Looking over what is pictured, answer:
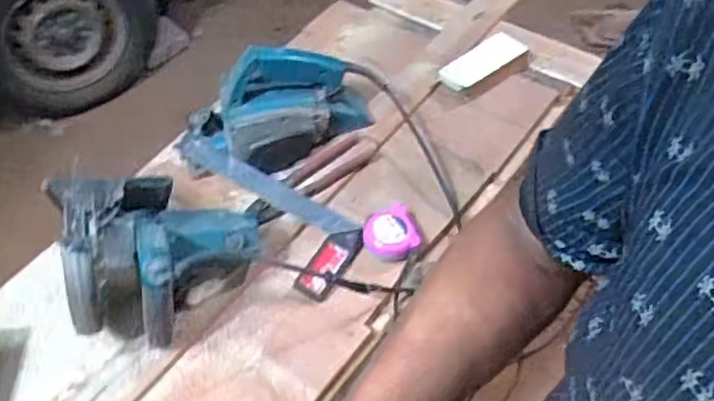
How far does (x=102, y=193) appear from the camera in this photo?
2.286 ft

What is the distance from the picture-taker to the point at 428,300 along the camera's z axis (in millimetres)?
452

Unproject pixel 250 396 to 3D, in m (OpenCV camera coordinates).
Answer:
(-0.123, 0.227, 0.775)

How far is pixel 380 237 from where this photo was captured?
33.44 inches

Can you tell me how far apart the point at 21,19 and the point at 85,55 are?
0.846ft

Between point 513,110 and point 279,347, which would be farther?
point 513,110

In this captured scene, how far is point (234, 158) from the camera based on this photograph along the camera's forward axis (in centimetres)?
94.0

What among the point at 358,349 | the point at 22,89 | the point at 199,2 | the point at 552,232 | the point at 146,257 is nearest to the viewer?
the point at 552,232

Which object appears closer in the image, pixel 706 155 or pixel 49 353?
pixel 706 155

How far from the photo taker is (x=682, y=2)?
28.6 cm

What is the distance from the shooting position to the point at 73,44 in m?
2.270

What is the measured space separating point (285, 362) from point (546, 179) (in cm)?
47.8

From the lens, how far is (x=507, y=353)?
468mm

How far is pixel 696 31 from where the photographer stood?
27.2 centimetres

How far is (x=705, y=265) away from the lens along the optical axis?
250 millimetres

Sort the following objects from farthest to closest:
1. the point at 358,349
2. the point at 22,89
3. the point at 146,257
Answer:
the point at 22,89 → the point at 358,349 → the point at 146,257

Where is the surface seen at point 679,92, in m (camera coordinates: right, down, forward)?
(0.135, -0.045, 0.281)

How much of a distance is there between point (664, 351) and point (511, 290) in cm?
18.7

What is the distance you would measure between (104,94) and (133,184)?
1.973 m

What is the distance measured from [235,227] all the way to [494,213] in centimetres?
42.8

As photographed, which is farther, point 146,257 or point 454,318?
point 146,257

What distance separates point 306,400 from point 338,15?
2.386ft

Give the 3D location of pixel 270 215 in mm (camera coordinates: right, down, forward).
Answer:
(-117, 21, 910)
